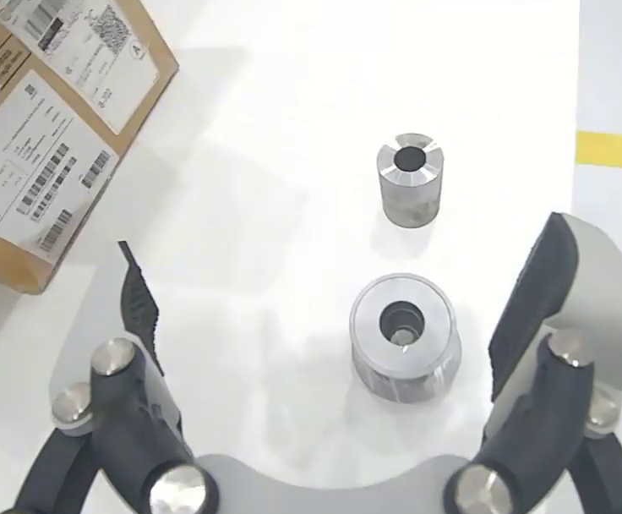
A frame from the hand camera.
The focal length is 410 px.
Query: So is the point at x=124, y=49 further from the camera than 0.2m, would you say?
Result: Yes.
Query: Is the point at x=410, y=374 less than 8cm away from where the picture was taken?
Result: No.
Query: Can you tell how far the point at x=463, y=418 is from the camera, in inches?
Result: 9in.
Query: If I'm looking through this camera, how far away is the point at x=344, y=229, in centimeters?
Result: 28cm.
